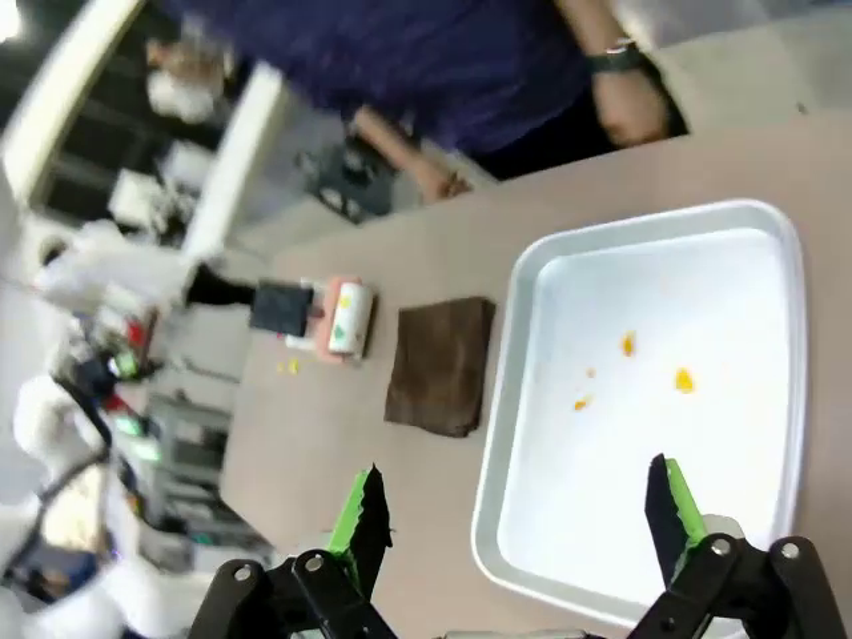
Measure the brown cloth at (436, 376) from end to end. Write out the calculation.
Actual size ~ 16.0 cm
Edge pixels: (429, 430), (448, 301)
Size in the image = sqrt((448 - 429)**2 + (430 - 301)**2) = 130 px
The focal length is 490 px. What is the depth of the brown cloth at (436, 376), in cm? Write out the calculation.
Distance = focal length * actual size / size in the image = 490 * 16.0 / 130 = 60.3 cm
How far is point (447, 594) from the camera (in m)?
0.482
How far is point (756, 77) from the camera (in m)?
1.028
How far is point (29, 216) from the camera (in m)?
4.012
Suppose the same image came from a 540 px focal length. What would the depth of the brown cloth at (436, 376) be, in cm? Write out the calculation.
Distance = focal length * actual size / size in the image = 540 * 16.0 / 130 = 66.5 cm
